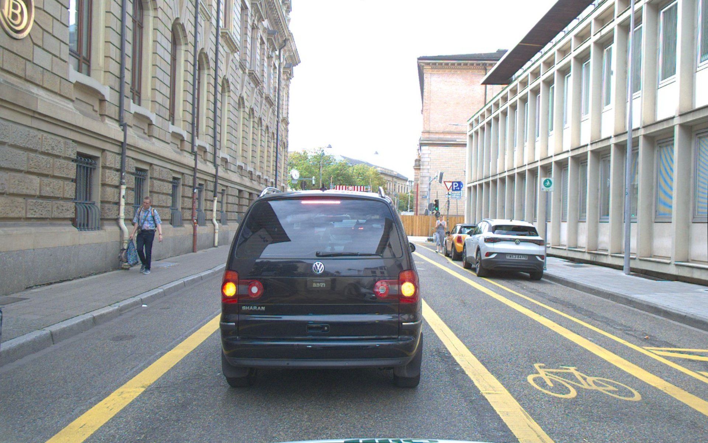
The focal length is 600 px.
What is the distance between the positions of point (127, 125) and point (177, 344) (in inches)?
376

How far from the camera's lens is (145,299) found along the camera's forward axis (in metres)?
10.7

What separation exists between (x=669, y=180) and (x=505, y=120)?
18.7 metres

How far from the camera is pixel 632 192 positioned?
63.4 feet

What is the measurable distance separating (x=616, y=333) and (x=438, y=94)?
57.9 meters

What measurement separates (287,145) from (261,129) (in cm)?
1284

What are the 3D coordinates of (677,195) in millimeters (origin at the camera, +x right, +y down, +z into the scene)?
(8342, -569, 15643)

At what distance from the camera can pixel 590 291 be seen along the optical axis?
47.5 feet

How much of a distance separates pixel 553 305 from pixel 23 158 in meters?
9.96

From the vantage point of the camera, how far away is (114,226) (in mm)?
14538

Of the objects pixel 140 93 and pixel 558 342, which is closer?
pixel 558 342

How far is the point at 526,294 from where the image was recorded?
13.0m

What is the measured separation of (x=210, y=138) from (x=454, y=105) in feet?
144

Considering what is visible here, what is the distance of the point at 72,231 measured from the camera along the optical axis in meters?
12.1

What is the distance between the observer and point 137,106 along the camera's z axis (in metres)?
17.5

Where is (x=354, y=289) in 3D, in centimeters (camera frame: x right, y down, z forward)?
(-4, 55, 474)

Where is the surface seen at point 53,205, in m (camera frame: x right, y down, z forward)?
(-5.89, -0.22, 11.46)

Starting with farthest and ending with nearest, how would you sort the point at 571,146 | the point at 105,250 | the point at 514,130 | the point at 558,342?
the point at 514,130 → the point at 571,146 → the point at 105,250 → the point at 558,342

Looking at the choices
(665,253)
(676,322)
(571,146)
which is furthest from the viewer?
(571,146)

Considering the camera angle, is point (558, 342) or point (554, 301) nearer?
point (558, 342)

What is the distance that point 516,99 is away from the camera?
31.7 meters

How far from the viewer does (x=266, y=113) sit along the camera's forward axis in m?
41.4
